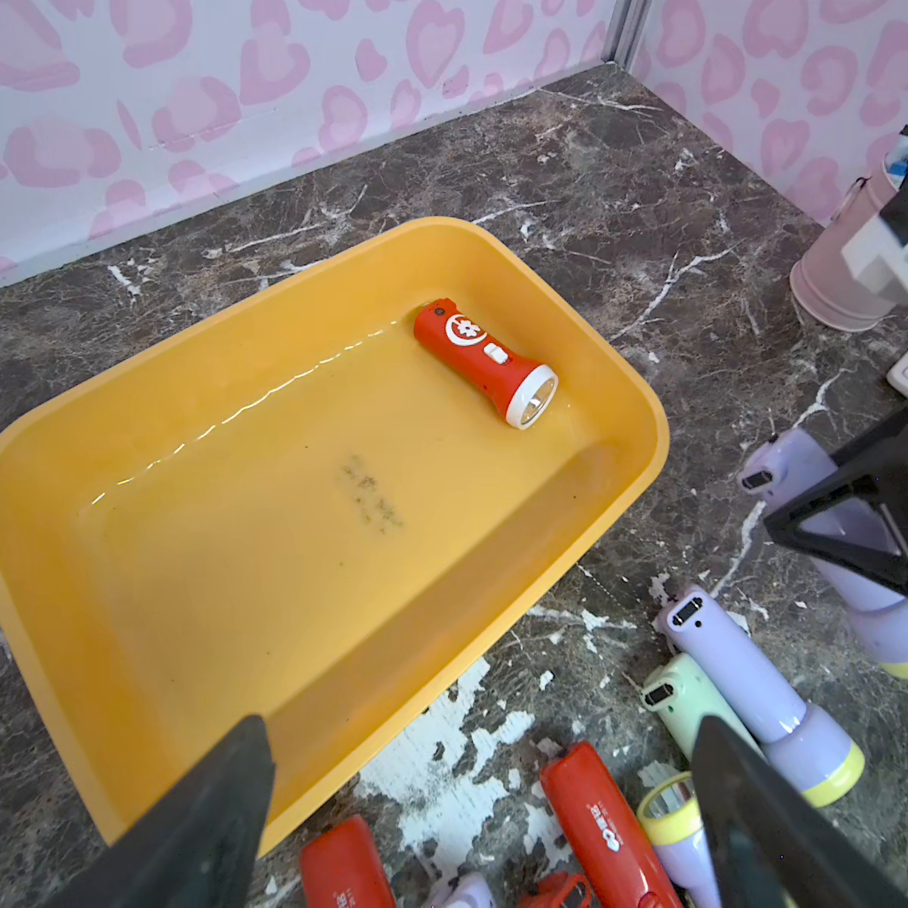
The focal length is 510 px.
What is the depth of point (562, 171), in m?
0.54
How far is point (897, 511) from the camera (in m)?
0.20
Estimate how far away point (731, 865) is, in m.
0.08
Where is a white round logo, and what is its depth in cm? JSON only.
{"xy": [463, 332], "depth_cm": 38.3}
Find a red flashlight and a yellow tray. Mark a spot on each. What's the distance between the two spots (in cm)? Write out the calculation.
Red flashlight: at (614, 853), depth ~ 24.9 cm
Yellow tray: at (272, 524), depth ~ 33.4 cm
Difference in the image plane ~ 24.5 cm
Depth difference = 33.4 - 24.9 = 8.5 cm
Total distance = sqrt(difference in the image plane**2 + depth difference**2) = sqrt(24.5**2 + 8.5**2) = 25.9 cm
